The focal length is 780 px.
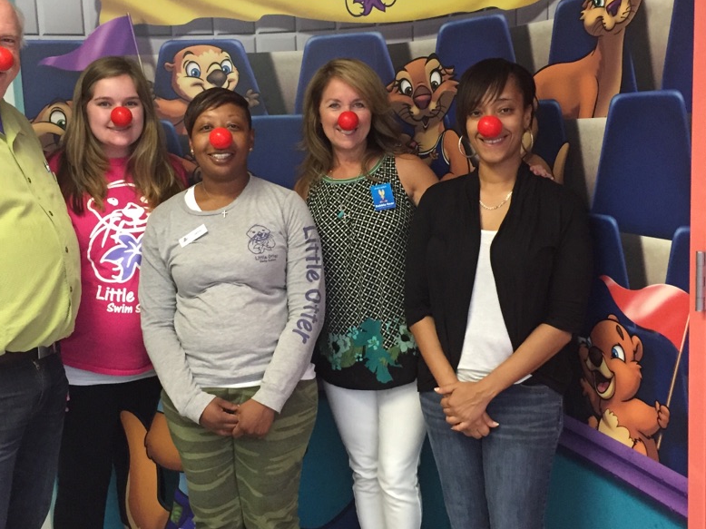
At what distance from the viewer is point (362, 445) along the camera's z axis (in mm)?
2225

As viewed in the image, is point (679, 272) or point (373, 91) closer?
point (679, 272)

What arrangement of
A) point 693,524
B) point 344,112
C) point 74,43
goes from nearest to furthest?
point 693,524 → point 344,112 → point 74,43

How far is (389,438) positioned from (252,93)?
4.08ft

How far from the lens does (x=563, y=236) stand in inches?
71.4

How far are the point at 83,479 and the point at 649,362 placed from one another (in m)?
1.59

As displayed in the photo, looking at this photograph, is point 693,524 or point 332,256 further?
point 332,256

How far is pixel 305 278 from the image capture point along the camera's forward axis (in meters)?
2.01

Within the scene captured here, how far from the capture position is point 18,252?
1.71m

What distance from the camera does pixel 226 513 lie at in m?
2.06

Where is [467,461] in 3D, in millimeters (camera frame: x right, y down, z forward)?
(281, 481, 1904)

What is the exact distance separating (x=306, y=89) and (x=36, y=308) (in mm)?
1142

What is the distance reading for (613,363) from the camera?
6.38 ft

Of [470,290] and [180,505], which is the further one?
[180,505]

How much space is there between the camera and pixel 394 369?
2108 millimetres

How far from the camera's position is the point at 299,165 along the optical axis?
246 centimetres

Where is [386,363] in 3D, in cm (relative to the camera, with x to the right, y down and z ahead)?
(9, 27, 211)

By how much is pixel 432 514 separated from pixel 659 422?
1.03 m

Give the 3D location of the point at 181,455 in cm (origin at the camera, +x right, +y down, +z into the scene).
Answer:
(-45, 50, 203)

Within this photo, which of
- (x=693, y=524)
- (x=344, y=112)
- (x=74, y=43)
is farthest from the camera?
(x=74, y=43)

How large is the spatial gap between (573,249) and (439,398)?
0.49 metres

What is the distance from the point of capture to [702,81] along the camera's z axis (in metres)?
1.59

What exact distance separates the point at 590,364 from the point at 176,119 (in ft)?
5.07
